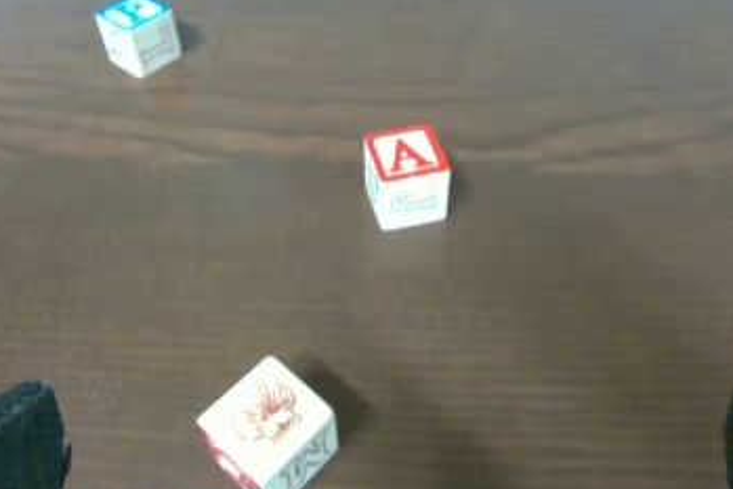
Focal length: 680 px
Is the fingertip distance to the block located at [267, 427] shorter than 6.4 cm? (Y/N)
N
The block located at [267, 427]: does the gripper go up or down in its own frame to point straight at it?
down
